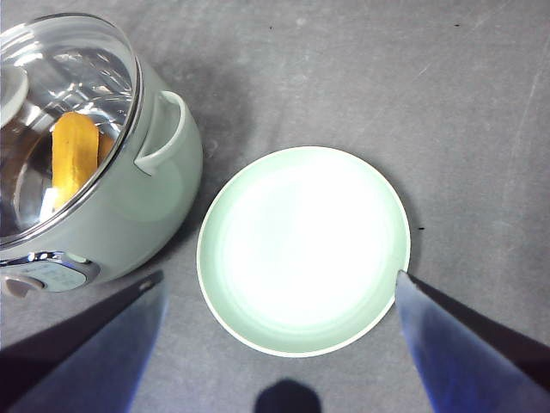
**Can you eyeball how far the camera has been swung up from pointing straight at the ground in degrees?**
28

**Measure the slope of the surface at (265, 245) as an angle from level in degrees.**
1

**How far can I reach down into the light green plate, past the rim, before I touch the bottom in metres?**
0.021

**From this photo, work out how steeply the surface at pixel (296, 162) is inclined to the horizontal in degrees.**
37

